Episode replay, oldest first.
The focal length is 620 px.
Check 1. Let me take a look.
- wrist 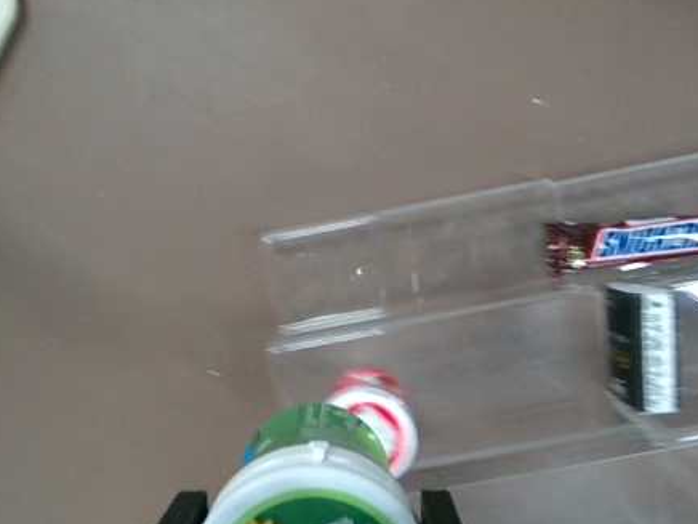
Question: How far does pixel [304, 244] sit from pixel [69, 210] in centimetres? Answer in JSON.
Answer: {"result_cm": 20.1}

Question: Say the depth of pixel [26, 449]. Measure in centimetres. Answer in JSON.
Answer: {"result_cm": 53.1}

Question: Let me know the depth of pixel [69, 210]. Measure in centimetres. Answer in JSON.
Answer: {"result_cm": 52.4}

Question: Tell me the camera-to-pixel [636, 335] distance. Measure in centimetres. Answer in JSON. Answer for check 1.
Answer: {"result_cm": 36.6}

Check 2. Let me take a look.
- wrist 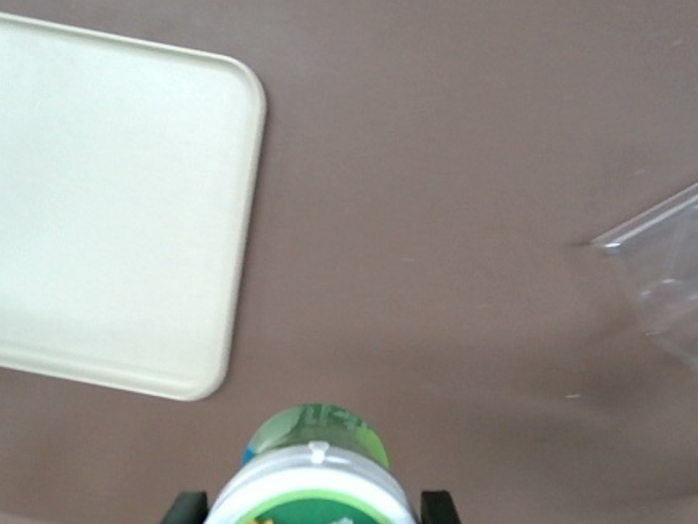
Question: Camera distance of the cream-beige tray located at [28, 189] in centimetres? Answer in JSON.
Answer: {"result_cm": 48.3}

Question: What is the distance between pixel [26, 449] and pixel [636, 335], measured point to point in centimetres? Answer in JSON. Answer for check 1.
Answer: {"result_cm": 50.0}

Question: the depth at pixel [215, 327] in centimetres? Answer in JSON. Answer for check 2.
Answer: {"result_cm": 49.3}

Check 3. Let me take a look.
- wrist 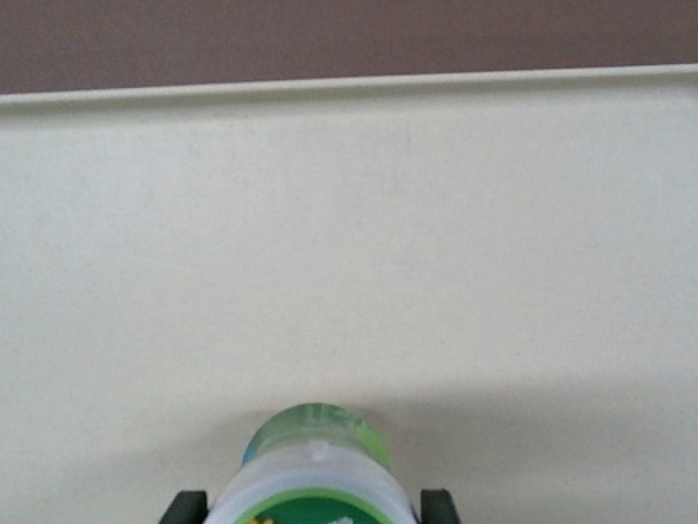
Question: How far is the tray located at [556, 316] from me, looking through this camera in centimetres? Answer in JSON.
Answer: {"result_cm": 24.3}

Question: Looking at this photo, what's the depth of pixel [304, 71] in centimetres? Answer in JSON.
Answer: {"result_cm": 24.6}

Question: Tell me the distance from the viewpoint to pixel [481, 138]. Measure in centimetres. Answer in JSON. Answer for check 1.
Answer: {"result_cm": 50.6}

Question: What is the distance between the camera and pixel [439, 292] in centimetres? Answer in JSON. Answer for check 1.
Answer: {"result_cm": 51.0}

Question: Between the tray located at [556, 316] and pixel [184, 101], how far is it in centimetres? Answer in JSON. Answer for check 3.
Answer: {"result_cm": 16.7}

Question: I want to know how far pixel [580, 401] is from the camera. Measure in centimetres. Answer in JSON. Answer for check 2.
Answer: {"result_cm": 49.7}

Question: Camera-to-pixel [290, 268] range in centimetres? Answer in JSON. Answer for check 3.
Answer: {"result_cm": 23.9}

